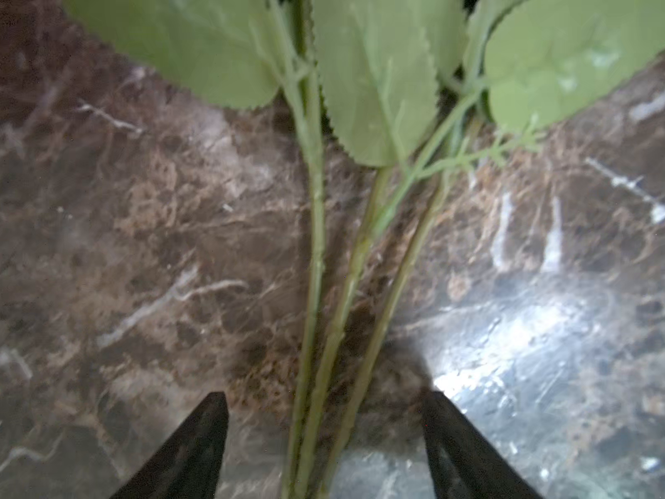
**If I'm looking through this camera, how far away is the point at (578, 70)? Answer in a sentence.**
Its depth is about 8.2 centimetres.

**Find the depth of the point at (271, 406). Tell me briefly.**
10.1 centimetres from the camera.

**What distance separates the point at (336, 192) from the camera? Tell me briefly.**
9.6 centimetres.

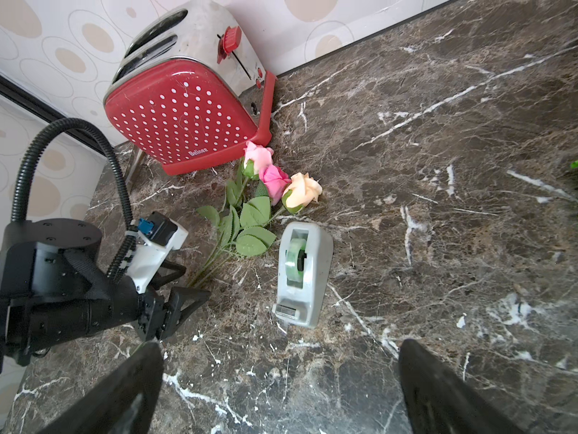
**If I'm looking through this camera, how far away is the point at (285, 131)? Answer in a sentence.**
Its depth is about 45.8 centimetres.

**Find the depth of the point at (6, 13). Tell me briefly.**
46.8 centimetres from the camera.

**What distance separates the point at (337, 401) from the camera? Tell me briefly.**
27.0 centimetres.

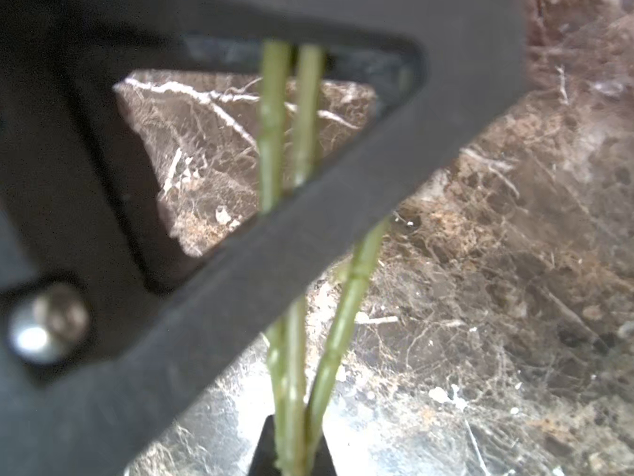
**If I'm looking through this camera, how far away is the point at (221, 455)? Answer in a sentence.**
Its depth is about 23.0 centimetres.

**Find the depth of the point at (582, 445). Tell me briefly.**
18.3 centimetres from the camera.

**What distance separates the point at (191, 135) from the camera? Tell me briefly.**
28.9 centimetres.

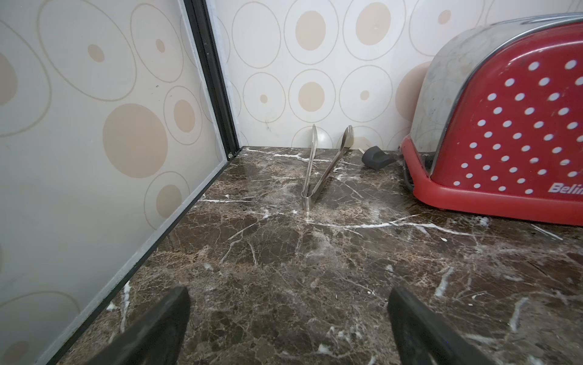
**If I'm looking through this camera, how far away is the point at (386, 223)? Answer in a sentence.**
Its depth is about 27.4 centimetres.

**Find the depth of the point at (211, 200). Tell me briefly.**
34.6 centimetres from the camera.

**What distance separates the point at (313, 230) from the camera? Tell me briefly.**
27.6 centimetres.

